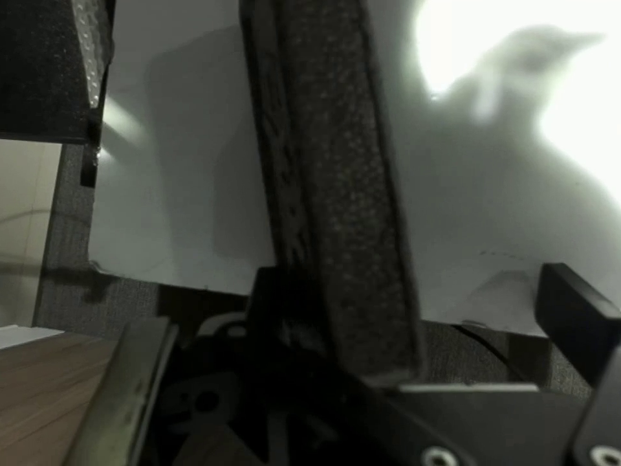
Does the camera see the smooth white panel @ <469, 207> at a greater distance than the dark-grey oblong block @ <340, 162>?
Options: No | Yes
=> Yes
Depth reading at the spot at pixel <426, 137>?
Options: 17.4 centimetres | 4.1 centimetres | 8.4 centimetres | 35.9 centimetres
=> 17.4 centimetres
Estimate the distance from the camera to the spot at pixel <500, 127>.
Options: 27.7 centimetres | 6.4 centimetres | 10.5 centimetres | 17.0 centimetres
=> 17.0 centimetres
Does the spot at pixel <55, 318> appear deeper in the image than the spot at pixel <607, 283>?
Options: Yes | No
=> Yes
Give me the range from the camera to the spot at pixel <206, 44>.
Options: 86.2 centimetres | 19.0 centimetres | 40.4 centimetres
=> 19.0 centimetres
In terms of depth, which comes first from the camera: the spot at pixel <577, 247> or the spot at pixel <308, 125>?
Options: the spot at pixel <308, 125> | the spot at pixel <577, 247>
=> the spot at pixel <308, 125>
